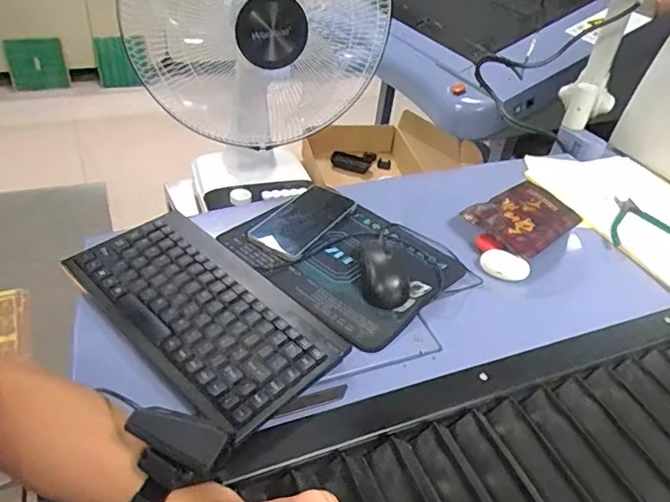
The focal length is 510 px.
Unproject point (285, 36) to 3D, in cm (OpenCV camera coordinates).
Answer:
(-8.7, -38.0, 91.0)

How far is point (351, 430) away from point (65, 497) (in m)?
0.23

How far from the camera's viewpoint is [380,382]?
502 mm

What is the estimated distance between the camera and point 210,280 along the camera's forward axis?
1.799ft

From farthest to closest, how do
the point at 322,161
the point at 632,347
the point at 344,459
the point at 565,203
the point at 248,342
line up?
the point at 322,161, the point at 565,203, the point at 632,347, the point at 248,342, the point at 344,459

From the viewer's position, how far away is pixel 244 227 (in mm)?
665

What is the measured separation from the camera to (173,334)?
19.18 inches

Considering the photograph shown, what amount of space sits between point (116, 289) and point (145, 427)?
0.728 ft

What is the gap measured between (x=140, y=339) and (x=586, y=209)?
0.67 meters

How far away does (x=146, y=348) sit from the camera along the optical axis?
482mm

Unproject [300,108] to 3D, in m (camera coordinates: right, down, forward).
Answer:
(-0.071, -0.293, 1.053)

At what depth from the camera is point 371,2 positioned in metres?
0.95

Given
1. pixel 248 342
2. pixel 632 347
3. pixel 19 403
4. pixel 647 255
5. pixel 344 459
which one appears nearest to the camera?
pixel 19 403

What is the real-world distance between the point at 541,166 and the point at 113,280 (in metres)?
0.72

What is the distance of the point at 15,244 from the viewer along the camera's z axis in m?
1.01

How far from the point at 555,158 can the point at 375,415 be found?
0.67 m

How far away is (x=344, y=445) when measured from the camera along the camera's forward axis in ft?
1.47

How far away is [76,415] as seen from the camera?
0.38 meters

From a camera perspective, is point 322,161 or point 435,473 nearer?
point 435,473

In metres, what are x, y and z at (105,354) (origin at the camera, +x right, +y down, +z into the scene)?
(-0.221, 0.100, 0.495)

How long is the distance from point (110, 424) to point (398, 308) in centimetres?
31.9

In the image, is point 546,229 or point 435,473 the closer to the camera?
point 435,473

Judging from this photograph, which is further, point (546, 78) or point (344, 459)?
point (546, 78)
